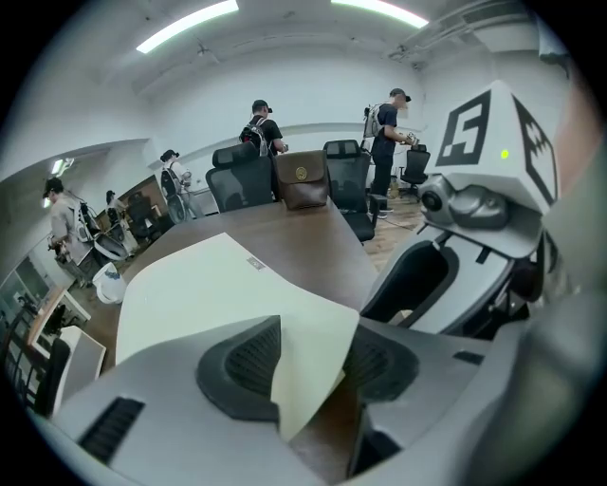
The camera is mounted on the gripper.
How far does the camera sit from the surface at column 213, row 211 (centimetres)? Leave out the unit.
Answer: 269
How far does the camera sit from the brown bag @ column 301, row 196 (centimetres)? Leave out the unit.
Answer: 47
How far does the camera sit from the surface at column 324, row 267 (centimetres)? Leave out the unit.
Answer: 25
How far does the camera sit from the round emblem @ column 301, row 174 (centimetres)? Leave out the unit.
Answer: 44
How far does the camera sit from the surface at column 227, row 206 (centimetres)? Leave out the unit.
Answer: 102
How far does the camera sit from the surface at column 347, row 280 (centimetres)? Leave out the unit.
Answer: 22
